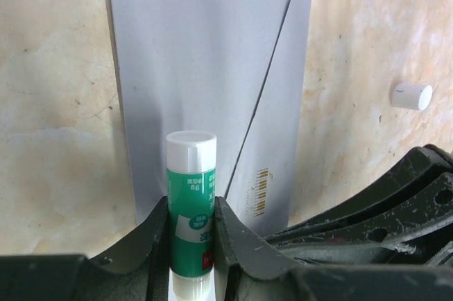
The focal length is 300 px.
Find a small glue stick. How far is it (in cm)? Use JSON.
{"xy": [191, 144], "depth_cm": 10.7}
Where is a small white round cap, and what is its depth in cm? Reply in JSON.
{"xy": [191, 287], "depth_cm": 13.0}
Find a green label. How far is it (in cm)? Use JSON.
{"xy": [191, 187], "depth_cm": 11.2}
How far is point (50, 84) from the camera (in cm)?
11.0
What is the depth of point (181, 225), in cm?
11.9
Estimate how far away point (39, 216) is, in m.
0.122
